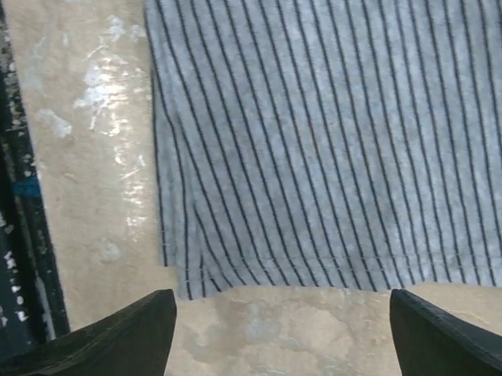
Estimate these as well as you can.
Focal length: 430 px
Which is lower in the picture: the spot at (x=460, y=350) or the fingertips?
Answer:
In the picture, the spot at (x=460, y=350) appears lower than the fingertips.
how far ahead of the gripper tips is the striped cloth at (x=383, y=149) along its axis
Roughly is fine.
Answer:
Still 6 cm.
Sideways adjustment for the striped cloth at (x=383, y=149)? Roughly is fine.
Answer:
That's 4 cm to the right.
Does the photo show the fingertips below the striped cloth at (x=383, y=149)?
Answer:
Yes.
